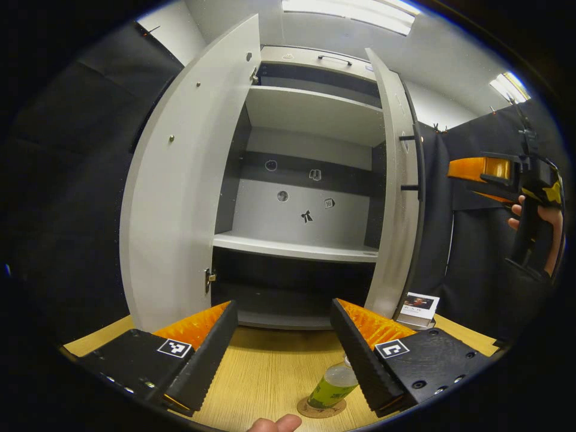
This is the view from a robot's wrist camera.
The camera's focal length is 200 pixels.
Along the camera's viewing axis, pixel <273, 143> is 62 cm out.
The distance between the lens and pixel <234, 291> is 51 cm.
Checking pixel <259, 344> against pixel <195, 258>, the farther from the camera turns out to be pixel <259, 344>.
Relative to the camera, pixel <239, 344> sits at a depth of 39 cm.
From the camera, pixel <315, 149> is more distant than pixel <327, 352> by 25 cm.
